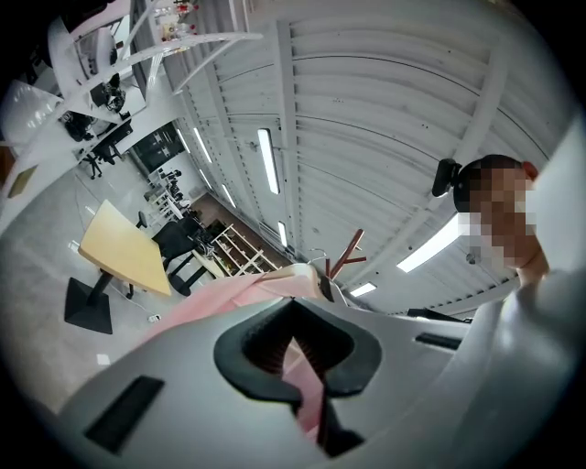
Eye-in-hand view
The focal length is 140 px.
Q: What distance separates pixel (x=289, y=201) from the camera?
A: Approx. 2.88 m.
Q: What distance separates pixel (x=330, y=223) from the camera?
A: Approx. 2.77 m.
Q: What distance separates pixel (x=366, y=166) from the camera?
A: Approx. 1.48 m.
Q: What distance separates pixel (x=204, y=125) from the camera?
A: Approx. 2.94 m.
